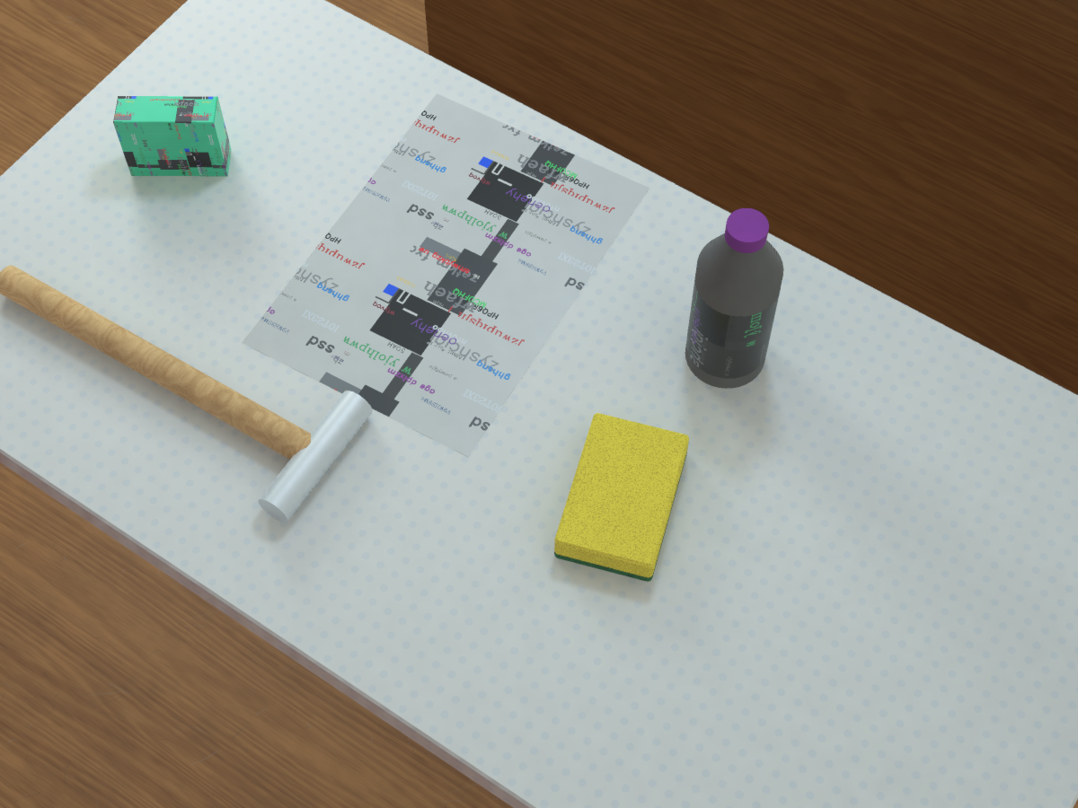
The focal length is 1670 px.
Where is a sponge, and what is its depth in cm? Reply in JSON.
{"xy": [622, 496], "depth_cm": 123.1}
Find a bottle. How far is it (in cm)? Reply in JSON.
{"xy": [734, 303], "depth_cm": 120.7}
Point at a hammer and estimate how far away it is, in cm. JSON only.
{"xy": [205, 392], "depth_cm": 128.0}
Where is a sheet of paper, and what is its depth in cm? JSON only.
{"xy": [448, 272], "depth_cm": 136.5}
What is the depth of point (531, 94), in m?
1.944
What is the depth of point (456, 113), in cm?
145.1
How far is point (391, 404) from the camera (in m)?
1.302
